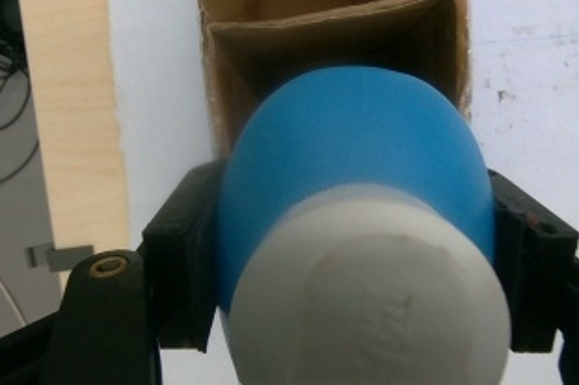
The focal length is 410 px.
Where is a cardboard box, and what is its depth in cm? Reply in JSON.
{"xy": [315, 2], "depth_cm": 30.4}
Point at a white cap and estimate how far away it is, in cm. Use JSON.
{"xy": [369, 304], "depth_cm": 5.5}
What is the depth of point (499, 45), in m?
0.306
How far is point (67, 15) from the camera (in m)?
0.343
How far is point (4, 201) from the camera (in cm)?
105.0
